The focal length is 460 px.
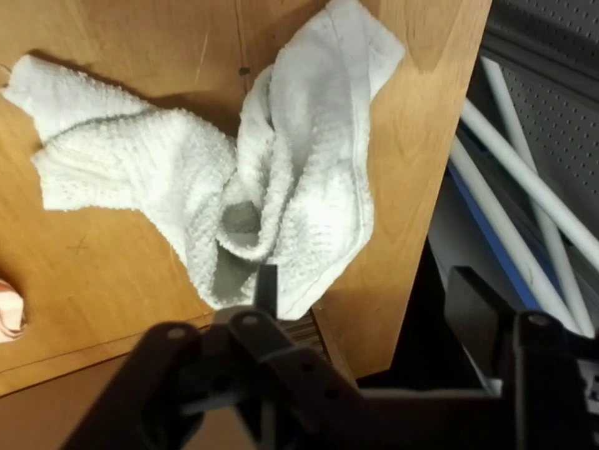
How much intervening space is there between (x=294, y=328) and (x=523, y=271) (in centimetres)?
53.5

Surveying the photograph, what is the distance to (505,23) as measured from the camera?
1.037 metres

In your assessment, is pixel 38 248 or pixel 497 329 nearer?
pixel 497 329

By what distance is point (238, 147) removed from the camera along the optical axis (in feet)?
0.795

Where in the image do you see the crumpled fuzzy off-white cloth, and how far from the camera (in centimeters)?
(199, 162), 24.3 centimeters

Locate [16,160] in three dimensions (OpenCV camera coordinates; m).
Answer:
(-0.160, -0.036, 0.253)

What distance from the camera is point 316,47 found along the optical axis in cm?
23.1

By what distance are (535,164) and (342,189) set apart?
99.4 centimetres

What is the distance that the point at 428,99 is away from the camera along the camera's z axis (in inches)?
12.50

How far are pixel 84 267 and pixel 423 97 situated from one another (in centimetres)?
26.8

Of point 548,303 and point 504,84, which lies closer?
point 548,303

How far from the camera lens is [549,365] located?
0.098 meters

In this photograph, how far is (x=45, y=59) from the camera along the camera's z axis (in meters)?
0.221

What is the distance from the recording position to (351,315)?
49.6 centimetres

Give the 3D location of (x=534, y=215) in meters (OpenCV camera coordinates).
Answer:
(0.520, -0.021, 1.037)

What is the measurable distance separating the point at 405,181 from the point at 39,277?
0.937 feet

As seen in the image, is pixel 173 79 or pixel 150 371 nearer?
pixel 150 371

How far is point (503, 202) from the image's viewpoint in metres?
1.039
